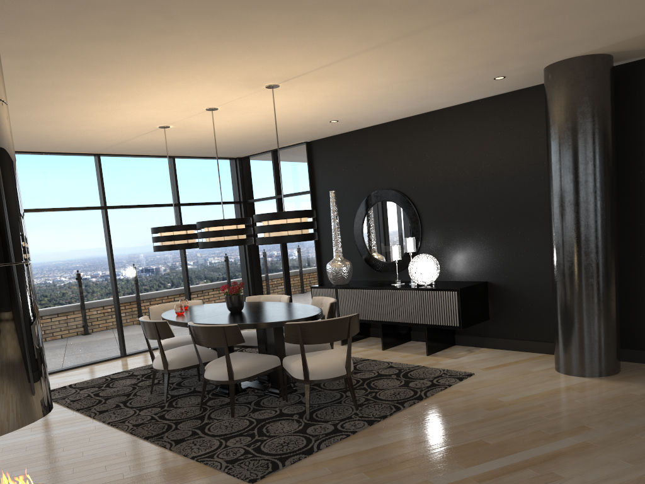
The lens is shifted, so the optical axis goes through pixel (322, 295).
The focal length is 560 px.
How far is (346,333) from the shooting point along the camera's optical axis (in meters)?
4.45

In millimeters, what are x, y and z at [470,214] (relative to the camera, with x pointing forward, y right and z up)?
(6240, 1658, 906)

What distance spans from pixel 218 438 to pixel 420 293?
115 inches

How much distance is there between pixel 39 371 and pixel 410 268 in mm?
4636

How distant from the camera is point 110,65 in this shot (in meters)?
3.79

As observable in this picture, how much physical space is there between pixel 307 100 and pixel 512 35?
6.73ft

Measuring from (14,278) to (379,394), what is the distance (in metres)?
3.44

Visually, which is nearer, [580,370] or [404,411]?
[404,411]

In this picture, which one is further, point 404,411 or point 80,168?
point 80,168

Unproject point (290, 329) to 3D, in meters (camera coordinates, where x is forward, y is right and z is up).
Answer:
(4.37, -0.25, -0.27)

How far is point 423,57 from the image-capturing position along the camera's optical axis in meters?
4.25

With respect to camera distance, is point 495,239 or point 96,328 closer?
point 495,239

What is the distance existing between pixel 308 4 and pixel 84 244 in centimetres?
526

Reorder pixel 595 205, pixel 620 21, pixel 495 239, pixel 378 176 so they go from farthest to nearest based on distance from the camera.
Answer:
pixel 378 176
pixel 495 239
pixel 595 205
pixel 620 21

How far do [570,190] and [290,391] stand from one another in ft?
9.98

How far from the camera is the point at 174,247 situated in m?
5.85

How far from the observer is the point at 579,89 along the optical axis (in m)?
4.63

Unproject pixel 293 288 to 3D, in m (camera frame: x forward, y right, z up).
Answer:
(8.50, -0.45, 0.11)

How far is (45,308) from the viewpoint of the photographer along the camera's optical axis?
693 cm

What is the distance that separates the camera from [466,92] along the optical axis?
18.4 feet

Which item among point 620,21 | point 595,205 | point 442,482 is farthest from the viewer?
point 595,205

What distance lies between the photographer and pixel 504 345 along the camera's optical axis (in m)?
6.16

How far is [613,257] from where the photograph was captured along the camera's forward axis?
4.82m
